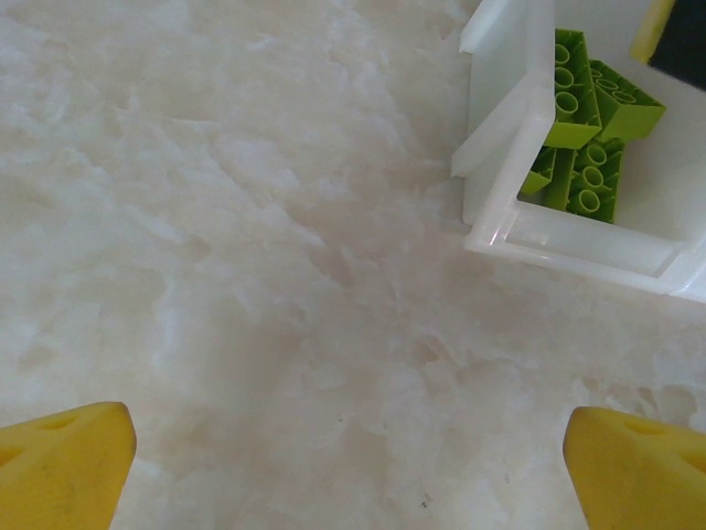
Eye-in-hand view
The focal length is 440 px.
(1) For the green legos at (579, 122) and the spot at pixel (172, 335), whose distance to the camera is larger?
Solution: The green legos at (579, 122)
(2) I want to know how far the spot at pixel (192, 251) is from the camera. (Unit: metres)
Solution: 0.202 metres
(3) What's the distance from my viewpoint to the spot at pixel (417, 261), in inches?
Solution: 9.0 inches
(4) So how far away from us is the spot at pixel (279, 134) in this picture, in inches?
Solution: 9.1 inches
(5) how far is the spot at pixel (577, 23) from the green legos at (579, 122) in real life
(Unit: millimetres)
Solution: 94 millimetres
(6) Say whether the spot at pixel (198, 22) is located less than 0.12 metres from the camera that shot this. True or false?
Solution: False
